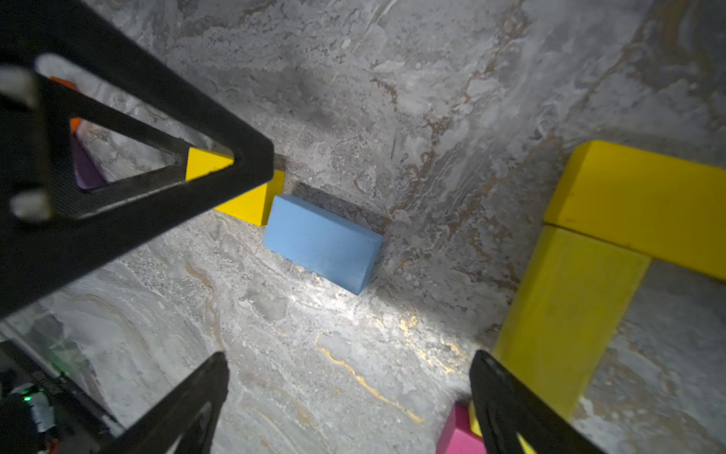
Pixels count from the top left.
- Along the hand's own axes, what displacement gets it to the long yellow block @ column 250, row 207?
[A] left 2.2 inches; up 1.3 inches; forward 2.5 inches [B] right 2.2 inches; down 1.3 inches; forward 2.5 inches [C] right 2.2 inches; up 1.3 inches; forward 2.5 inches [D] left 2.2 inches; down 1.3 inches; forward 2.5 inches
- A
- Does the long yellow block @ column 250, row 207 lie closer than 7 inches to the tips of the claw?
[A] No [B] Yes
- B
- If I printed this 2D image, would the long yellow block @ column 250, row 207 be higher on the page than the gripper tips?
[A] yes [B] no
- A
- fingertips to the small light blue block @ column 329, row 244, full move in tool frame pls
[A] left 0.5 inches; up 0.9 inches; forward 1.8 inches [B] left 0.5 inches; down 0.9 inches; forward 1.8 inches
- A
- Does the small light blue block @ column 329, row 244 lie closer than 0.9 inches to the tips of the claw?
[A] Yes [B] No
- B
